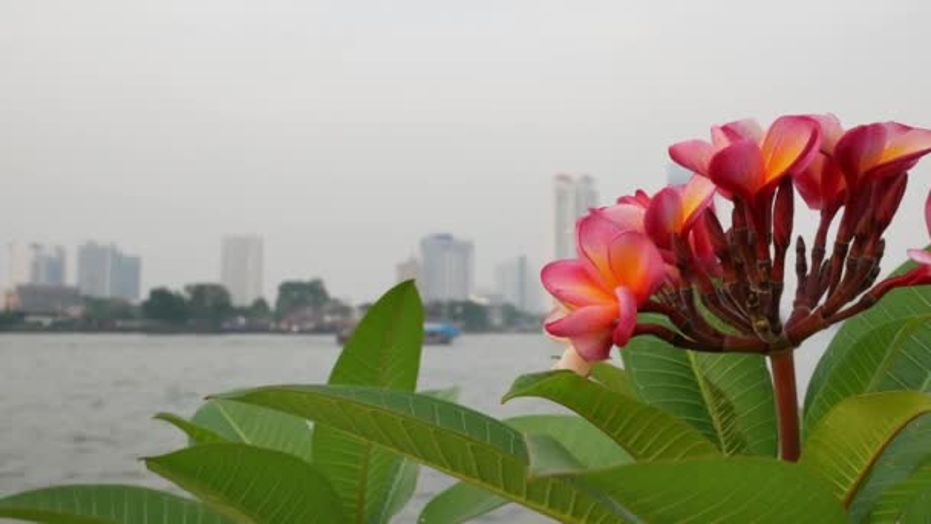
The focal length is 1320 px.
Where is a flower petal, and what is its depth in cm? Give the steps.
Position in the image: (596, 245)
Edges: (591, 213), (608, 288)
Size in pixels = sqrt((608 - 591)^2 + (288 - 213)^2) = 77 px
Real size ≈ 3.7 cm
Depth = focal length * real size / size in pixels = 1320 * 3.7 / 77 = 63.4 cm
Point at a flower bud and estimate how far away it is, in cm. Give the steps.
Position in the image: (783, 215)
Edges: (781, 248), (787, 178)
Size in pixels = sqrt((787 - 781)^2 + (248 - 178)^2) = 70 px
Real size ≈ 3.5 cm
Depth = focal length * real size / size in pixels = 1320 * 3.5 / 70 = 66.0 cm
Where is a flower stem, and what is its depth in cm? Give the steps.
Position in the image: (786, 405)
Edges: (781, 353), (790, 461)
Size in pixels = sqrt((790 - 781)^2 + (461 - 353)^2) = 108 px
Real size ≈ 5.2 cm
Depth = focal length * real size / size in pixels = 1320 * 5.2 / 108 = 63.6 cm
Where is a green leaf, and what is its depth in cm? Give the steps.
Position in the image: (617, 415)
Edges: (518, 377), (715, 454)
Size in pixels = sqrt((715 - 518)^2 + (454 - 377)^2) = 212 px
Real size ≈ 9.8 cm
Depth = focal length * real size / size in pixels = 1320 * 9.8 / 212 = 61.0 cm
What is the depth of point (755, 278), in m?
0.622
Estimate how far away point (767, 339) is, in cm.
61.0
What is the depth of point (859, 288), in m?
0.628
